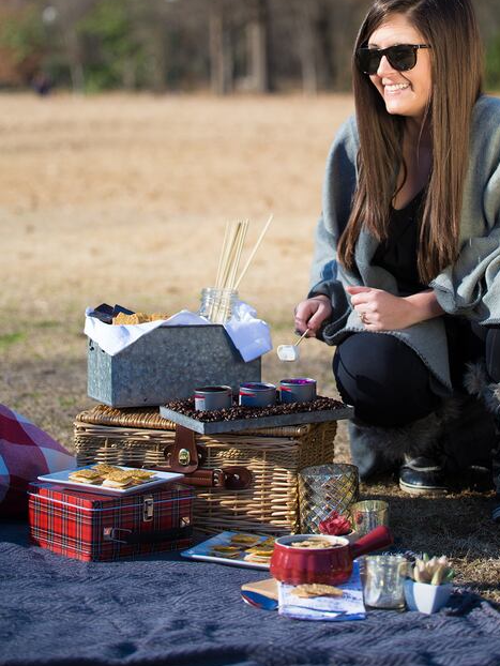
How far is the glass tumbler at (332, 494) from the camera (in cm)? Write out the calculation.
Opposite edges: (328, 463), (328, 531)
Actual size ≈ 16.2 cm
Size in the image = 531 - 463 = 68 px
Focal length ≈ 1210 px
Depth = focal length × actual size / size in the image = 1210 × 16.2 / 68 = 288.3 cm
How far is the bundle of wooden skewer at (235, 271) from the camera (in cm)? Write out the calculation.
Opposite edges: (270, 216), (224, 325)
Actual size ≈ 32.5 cm
Size in the image = √((270 - 224)² + (325 - 216)²) = 118 px
Depth = focal length × actual size / size in the image = 1210 × 32.5 / 118 = 333.3 cm
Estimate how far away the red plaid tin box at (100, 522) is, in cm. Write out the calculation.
Opposite edges: (28, 521), (192, 523)
Actual size ≈ 38.1 cm
Size in the image = √((192 - 28)² + (523 - 521)²) = 164 px
Depth = focal length × actual size / size in the image = 1210 × 38.1 / 164 = 281.1 cm
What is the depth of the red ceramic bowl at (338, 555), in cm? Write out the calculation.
Opposite edges: (271, 557), (390, 544)
Actual size ≈ 25.3 cm
Size in the image = √((390 - 271)² + (557 - 544)²) = 120 px
Depth = focal length × actual size / size in the image = 1210 × 25.3 / 120 = 255.1 cm
